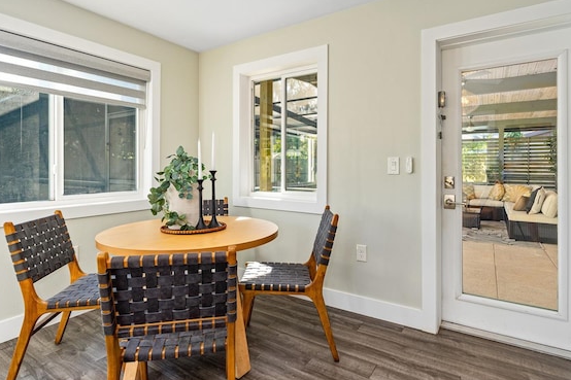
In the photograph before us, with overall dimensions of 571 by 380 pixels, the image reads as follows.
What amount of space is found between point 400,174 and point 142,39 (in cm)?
253

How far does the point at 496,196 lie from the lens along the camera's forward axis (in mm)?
2153

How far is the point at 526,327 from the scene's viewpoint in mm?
2050

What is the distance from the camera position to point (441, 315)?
90.4 inches

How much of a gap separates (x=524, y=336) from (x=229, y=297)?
2022mm

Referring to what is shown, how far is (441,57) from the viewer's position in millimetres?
2223

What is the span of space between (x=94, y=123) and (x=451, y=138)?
9.28ft

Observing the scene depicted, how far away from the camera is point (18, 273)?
5.18 feet

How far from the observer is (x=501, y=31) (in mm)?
1958

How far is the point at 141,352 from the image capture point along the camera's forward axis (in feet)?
3.83

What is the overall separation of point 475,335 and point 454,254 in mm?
533

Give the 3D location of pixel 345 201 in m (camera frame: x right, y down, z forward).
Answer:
(0.48, 0.09, 2.53)

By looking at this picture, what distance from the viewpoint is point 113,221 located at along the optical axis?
268 centimetres

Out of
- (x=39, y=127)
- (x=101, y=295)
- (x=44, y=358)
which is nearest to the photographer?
(x=101, y=295)

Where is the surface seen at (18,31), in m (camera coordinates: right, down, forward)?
(-1.80, -1.07, 2.08)

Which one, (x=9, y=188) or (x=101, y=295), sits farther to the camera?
(x=9, y=188)

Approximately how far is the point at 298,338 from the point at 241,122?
6.61ft

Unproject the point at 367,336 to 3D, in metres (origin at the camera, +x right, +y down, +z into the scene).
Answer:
(0.55, 0.99, 2.16)

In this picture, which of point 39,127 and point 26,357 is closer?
point 26,357

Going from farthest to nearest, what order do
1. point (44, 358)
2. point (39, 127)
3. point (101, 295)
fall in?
point (39, 127), point (44, 358), point (101, 295)

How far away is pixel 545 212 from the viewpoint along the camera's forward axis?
201 cm

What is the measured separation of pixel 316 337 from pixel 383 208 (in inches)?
40.5
